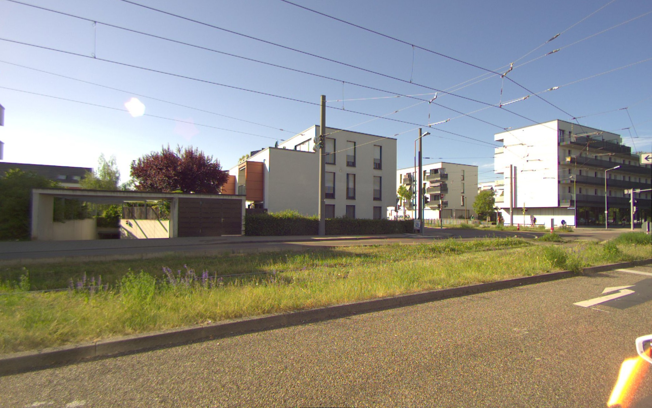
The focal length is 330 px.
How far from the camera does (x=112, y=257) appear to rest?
10594 millimetres

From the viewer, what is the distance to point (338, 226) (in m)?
25.8

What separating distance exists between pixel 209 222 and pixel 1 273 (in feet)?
44.5

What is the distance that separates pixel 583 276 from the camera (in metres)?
7.68

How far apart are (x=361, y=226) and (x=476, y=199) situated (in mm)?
48785

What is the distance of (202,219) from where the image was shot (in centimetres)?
2089

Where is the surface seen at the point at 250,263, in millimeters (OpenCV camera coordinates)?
(-2209, 1541, 9406)

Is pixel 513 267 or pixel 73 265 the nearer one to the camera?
pixel 513 267

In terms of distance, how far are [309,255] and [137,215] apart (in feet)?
74.2

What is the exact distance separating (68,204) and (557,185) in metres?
62.5

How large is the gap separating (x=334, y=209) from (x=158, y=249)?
737 inches

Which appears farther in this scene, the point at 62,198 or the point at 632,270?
the point at 62,198

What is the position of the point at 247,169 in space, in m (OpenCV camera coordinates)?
(-6.57, -2.85, 27.23)

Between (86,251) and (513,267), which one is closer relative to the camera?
(513,267)

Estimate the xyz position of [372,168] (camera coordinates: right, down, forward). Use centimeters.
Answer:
(427, -357, 3250)

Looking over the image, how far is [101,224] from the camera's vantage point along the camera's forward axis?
3622 cm

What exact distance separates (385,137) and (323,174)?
8.33 m

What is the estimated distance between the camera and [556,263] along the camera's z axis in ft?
27.4

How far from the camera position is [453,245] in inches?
554

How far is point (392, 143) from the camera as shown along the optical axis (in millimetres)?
33914

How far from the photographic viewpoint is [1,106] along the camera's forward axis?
28401 mm

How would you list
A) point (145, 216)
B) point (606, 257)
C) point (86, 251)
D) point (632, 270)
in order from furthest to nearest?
1. point (145, 216)
2. point (86, 251)
3. point (606, 257)
4. point (632, 270)

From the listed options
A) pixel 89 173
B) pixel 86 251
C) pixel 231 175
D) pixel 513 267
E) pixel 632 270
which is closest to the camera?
pixel 513 267
